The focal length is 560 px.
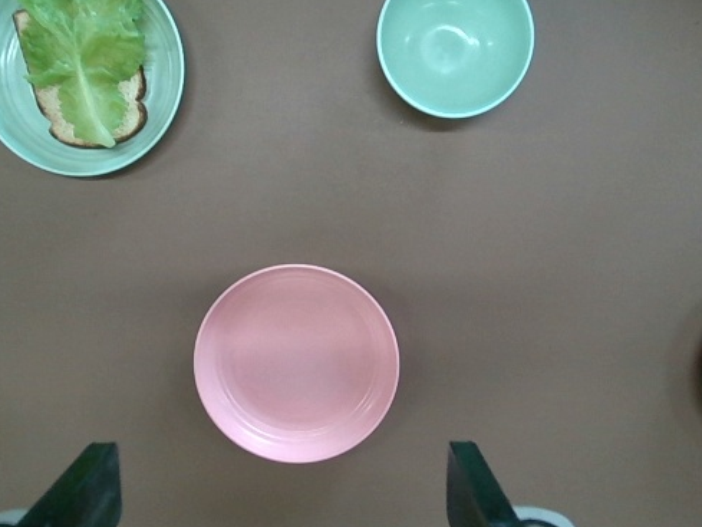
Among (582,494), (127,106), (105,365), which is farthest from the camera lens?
(582,494)

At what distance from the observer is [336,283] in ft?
1.75

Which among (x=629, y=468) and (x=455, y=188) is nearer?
(x=455, y=188)

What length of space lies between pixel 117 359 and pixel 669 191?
22.40 inches

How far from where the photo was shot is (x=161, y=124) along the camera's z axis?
510 millimetres

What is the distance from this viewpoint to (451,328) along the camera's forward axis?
56.1 centimetres

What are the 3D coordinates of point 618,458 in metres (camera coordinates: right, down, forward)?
(0.271, 0.198, 0.585)

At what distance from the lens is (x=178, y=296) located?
54.6 centimetres

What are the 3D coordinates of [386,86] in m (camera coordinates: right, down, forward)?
(0.034, -0.168, 0.525)

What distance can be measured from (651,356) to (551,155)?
225 mm

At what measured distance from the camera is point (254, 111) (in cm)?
52.3

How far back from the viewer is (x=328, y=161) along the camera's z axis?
1.747 ft

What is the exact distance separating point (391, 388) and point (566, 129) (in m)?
0.30

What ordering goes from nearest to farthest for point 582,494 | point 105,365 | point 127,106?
point 127,106 → point 105,365 → point 582,494

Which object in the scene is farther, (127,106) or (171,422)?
(171,422)

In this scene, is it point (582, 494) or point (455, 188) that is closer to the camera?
point (455, 188)

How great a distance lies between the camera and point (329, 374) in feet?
1.82

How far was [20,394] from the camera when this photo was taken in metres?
0.55

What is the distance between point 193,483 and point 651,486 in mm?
470

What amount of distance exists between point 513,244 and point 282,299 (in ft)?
0.76

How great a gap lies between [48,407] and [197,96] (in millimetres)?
350

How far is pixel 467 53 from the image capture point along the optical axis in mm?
518

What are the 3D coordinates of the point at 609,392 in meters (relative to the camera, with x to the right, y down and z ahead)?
(0.259, 0.129, 0.576)
